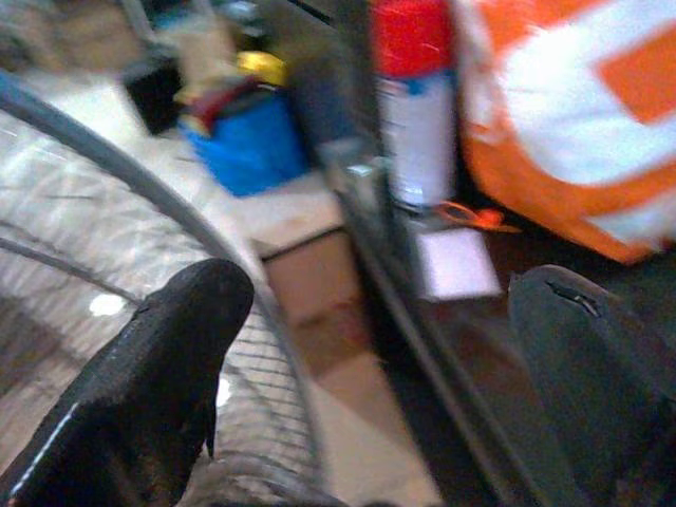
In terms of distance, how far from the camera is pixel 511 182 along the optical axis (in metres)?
0.35

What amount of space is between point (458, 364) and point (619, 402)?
256 millimetres

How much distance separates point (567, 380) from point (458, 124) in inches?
13.41

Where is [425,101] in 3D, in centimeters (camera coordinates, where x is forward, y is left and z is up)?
(35.6, -7.0, 12.6)

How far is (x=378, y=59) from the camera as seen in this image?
1.229 ft

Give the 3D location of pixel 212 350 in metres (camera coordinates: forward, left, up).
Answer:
(0.082, 0.024, -0.018)

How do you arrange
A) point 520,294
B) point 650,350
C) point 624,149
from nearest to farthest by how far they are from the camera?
point 650,350 < point 520,294 < point 624,149

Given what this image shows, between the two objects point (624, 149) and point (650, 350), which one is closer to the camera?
point (650, 350)

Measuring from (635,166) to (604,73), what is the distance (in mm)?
66

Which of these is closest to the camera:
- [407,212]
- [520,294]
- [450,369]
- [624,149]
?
[520,294]

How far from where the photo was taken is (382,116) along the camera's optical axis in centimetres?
41.5

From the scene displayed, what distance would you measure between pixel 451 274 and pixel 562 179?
108 mm

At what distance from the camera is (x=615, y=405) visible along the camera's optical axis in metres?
0.07

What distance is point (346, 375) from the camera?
935 mm

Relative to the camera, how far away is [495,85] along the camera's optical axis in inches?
12.18

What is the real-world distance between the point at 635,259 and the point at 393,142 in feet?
0.72

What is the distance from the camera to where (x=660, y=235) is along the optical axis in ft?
1.00

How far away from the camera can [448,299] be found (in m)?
0.34

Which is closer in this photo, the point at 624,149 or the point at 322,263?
the point at 624,149

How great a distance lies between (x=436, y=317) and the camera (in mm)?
339

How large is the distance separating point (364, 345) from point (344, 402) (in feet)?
0.42

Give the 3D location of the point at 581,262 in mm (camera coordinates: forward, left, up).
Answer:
(326, -184, -7)

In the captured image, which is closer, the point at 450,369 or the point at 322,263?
the point at 450,369
